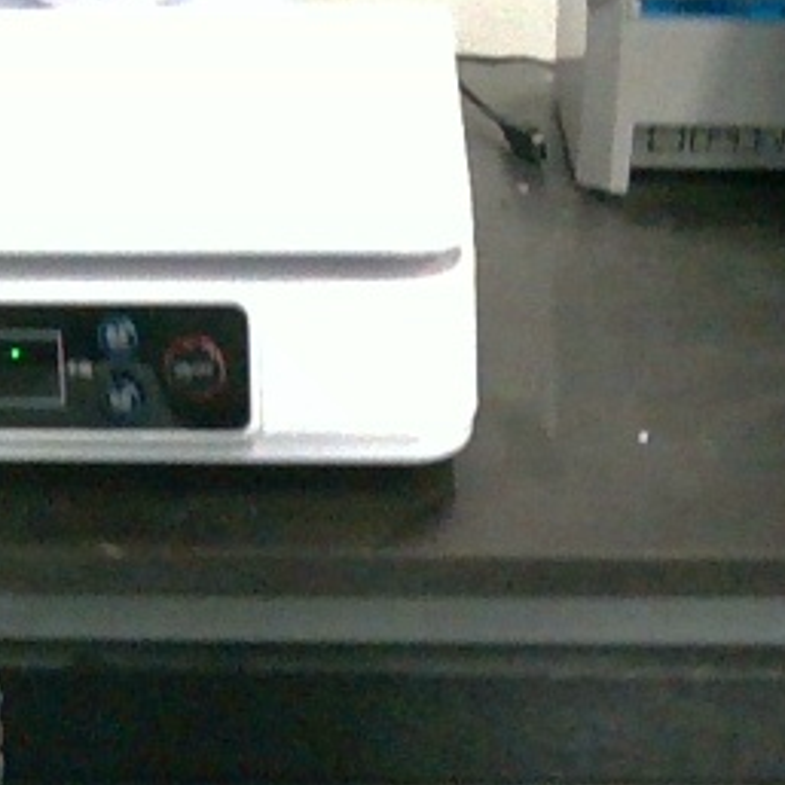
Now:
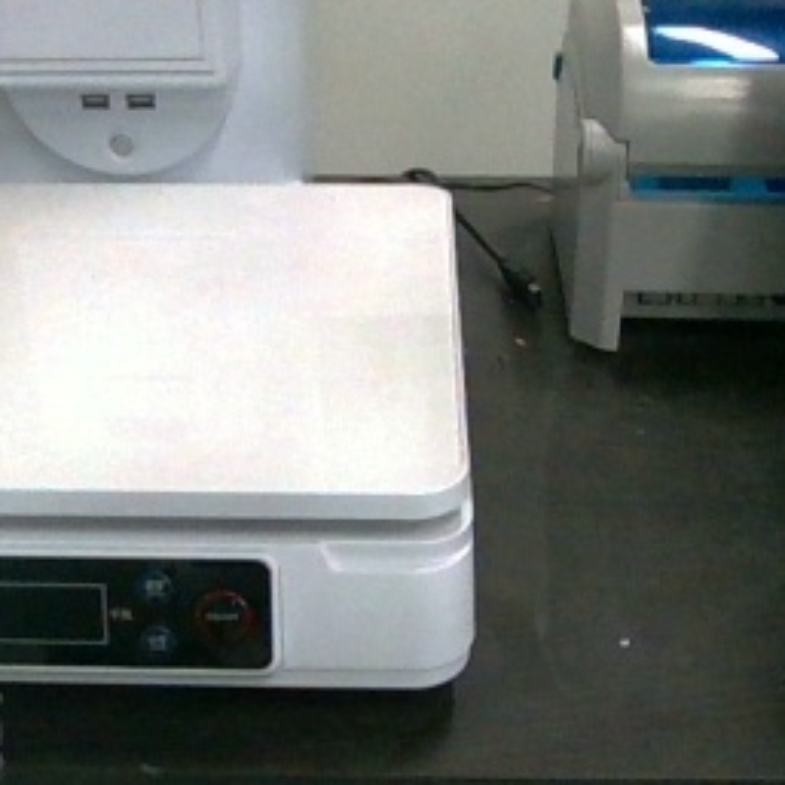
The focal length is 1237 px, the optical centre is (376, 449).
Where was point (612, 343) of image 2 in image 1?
[622, 184]
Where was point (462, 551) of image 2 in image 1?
[462, 304]
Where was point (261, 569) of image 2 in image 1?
[236, 314]
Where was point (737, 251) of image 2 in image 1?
[756, 80]
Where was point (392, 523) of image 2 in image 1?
[381, 260]
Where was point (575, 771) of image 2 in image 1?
[591, 551]
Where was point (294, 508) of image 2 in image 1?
[271, 243]
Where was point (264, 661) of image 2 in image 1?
[241, 420]
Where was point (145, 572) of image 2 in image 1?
[105, 320]
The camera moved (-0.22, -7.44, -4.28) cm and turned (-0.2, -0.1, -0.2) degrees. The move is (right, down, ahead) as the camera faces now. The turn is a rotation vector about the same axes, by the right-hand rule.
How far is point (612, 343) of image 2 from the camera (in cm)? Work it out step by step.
Same point in image 1: (622, 184)
Lens distortion: small
Corrected for the turn = (622, 184) rotated by (0.2, 0.1, 0.2) degrees = (625, 180)
Disparity in y = 180 - 343 = -163 px
Pixels from centre = 180 - 449 = -269 px
Depth = (focal length × move down - pixels from centre × move ahead) / disparity = (1237 × (-7.44) - (-269) × (-4.28)) / (-163) = (-9203.28 - 1151.32) / (-163) = -10354.6 / (-163) = 63.5 cm
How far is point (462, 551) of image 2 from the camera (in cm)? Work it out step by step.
Same point in image 1: (462, 304)
Lens distortion: small
Corrected for the turn = (462, 304) rotated by (0.2, 0.1, 0.2) degrees = (465, 300)
Disparity in y = 300 - 551 = -251 px
Pixels from centre = 300 - 449 = -149 px
Depth = (focal length × move down - pixels from centre × move ahead) / disparity = (1237 × (-7.44) - (-149) × (-4.28)) / (-251) = (-9203.28 - 637.72) / (-251) = -9841 / (-251) = 39.2 cm
